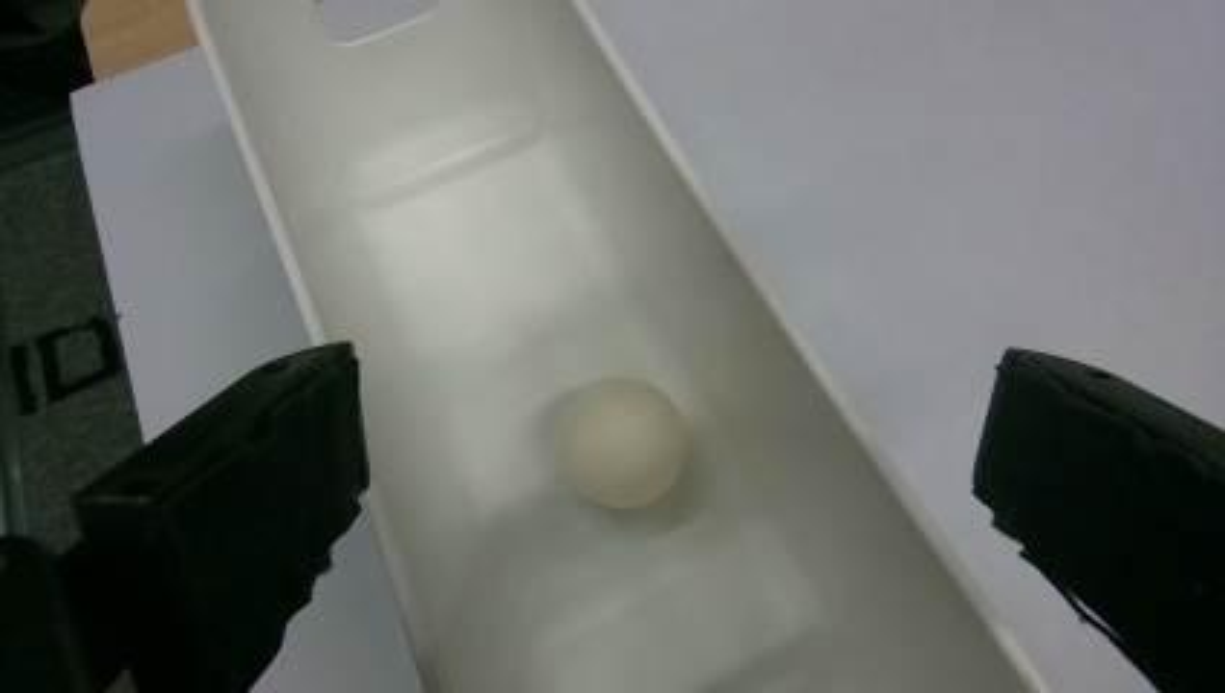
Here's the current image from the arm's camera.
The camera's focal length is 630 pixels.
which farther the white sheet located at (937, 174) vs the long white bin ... white sheet
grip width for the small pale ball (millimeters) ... 40
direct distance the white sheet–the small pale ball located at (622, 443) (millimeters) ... 176
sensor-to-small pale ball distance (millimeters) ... 192
